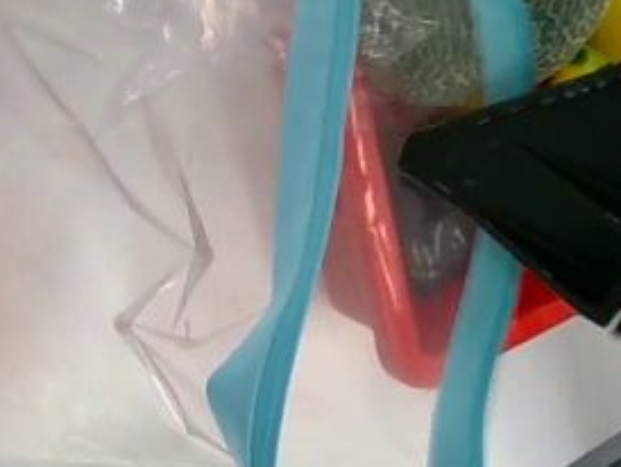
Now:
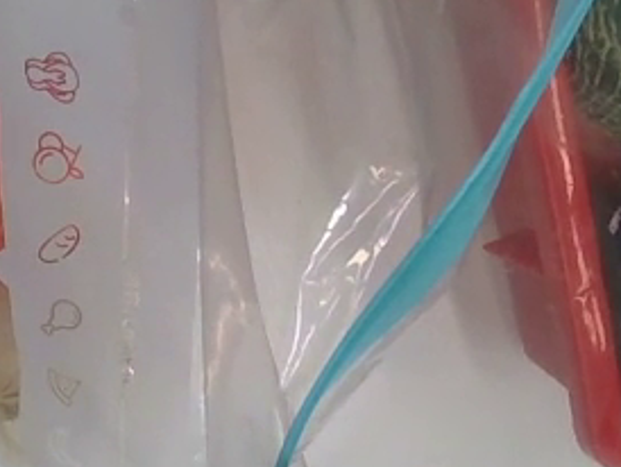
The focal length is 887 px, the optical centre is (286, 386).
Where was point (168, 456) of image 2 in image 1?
[9, 392]
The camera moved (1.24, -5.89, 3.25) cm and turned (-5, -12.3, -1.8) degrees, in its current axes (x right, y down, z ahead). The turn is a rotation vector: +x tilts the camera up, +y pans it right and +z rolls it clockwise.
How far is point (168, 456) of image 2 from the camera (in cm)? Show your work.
Same point in image 1: (9, 392)
Lens distortion: small
Without the rotation = (9, 392) rotated by (5, 12.3, 1.8) degrees = (208, 310)
Disparity in y = 310 − 456 = -146 px
Pixels from centre = 310 − 386 = -76 px
Depth = (focal length × move down − pixels from centre × move ahead) / disparity = (887 × (-5.89) − (-76) × 3.25) / (-146) = (-5224.43 − (-247)) / (-146) = -4977.43 / (-146) = 34.1 cm
